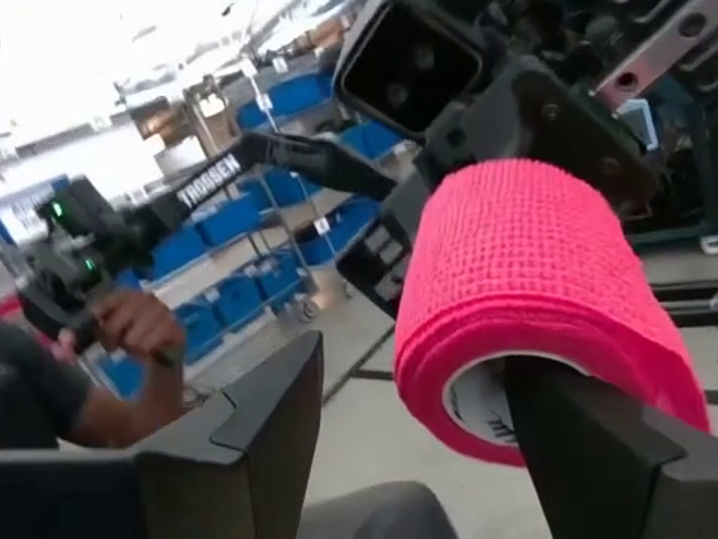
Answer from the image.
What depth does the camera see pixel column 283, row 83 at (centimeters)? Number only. 332.5
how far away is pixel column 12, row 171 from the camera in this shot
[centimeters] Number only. 270.5
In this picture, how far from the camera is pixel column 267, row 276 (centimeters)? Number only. 340.0
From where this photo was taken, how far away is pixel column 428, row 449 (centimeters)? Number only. 178.5
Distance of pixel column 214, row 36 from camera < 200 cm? no
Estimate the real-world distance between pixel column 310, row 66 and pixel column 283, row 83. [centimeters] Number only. 31.9
